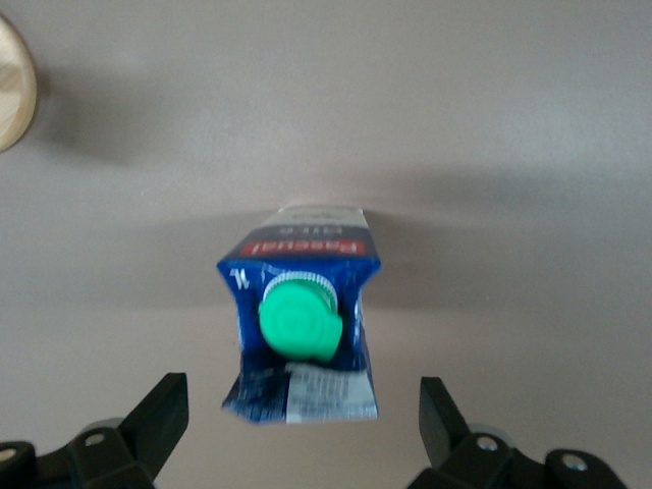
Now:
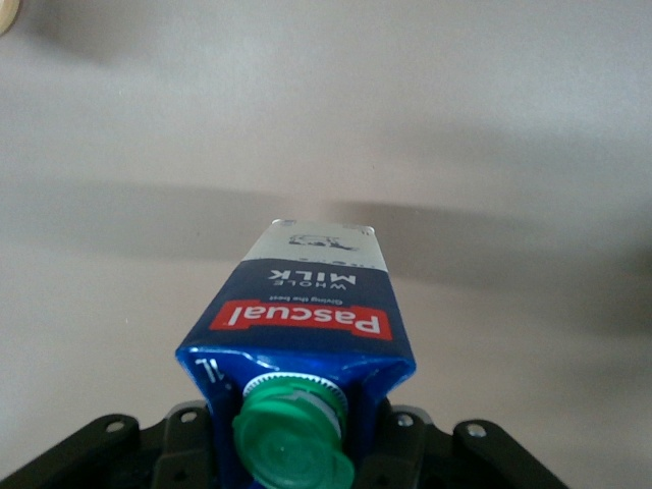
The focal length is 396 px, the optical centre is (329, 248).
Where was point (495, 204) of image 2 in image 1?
[575, 279]
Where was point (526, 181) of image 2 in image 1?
[607, 251]
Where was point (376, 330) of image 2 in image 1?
moved
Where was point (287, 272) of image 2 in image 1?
moved
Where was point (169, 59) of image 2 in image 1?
[197, 153]
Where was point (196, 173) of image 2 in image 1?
hidden
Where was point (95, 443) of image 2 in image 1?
on the gripper
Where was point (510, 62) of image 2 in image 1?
[576, 125]
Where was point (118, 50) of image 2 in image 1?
[140, 148]
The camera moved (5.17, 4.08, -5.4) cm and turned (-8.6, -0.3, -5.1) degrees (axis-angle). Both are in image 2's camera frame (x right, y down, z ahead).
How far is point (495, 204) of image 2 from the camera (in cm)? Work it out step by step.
In image 1: (575, 279)
Lens distortion: small
With the camera's turn undone = (575, 279) rotated by (8.6, 0.3, 5.1) degrees = (576, 241)
Parallax in x = 576 - 495 = 81 px
Pixels from centre = 576 - 329 = 247 px
Depth = (focal length * move right - pixels from centre * move ahead) / parallax = (396 * 5.17 - 247 * (-5.4)) / 81 = (2047.32 - (-1333.8)) / 81 = 3381.12 / 81 = 41.7 cm
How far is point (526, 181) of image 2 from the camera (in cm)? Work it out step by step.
In image 1: (607, 251)
Lens distortion: small
With the camera's turn undone = (607, 251) rotated by (8.6, 0.3, 5.1) degrees = (613, 216)
Parallax in x = 613 - 526 = 87 px
Pixels from centre = 613 - 329 = 284 px
Depth = (focal length * move right - pixels from centre * move ahead) / parallax = (396 * 5.17 - 284 * (-5.4)) / 87 = (2047.32 - (-1533.6)) / 87 = 3580.92 / 87 = 41.2 cm
